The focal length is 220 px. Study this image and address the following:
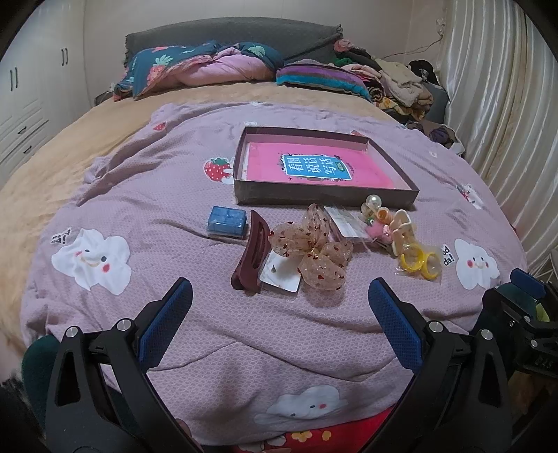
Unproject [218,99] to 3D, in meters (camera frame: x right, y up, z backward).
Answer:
(-0.259, 0.527, -0.787)

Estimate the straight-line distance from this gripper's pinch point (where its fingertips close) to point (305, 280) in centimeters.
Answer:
7.1

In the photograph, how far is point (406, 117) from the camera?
4.917 feet

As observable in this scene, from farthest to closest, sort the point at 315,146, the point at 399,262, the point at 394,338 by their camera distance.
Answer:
the point at 315,146 > the point at 399,262 > the point at 394,338

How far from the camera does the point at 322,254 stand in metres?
0.22

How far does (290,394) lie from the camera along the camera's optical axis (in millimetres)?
148

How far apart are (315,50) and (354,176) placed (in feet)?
6.50

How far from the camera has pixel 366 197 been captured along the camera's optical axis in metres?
0.30

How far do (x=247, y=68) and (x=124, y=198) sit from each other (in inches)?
47.94

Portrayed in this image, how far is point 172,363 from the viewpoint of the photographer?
14.5 centimetres

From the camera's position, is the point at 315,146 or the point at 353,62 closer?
the point at 315,146

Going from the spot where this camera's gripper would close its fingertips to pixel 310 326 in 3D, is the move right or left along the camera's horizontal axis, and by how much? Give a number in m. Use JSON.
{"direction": "right", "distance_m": 0.031}

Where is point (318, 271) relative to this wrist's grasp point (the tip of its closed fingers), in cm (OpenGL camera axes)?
(3.7, -1.1, -6.1)

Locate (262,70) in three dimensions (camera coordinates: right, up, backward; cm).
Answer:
(-10.5, 96.5, -111.6)

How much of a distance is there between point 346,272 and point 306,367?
0.12 metres

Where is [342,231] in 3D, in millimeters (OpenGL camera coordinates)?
(76, -12, -247)

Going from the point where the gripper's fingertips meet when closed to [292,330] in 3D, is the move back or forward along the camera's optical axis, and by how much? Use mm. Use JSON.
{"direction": "forward", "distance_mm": 50}

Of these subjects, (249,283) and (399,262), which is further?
(399,262)

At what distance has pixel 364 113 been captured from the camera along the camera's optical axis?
31.97 inches

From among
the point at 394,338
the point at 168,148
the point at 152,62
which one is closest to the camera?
the point at 394,338

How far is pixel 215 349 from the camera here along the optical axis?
16.3 centimetres

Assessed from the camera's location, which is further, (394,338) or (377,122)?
(377,122)

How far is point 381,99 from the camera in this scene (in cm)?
143.6

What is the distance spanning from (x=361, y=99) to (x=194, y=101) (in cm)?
95.7

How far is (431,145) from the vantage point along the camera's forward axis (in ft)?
2.00

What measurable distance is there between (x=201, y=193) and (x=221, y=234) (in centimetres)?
10.0

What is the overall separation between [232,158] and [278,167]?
93 mm
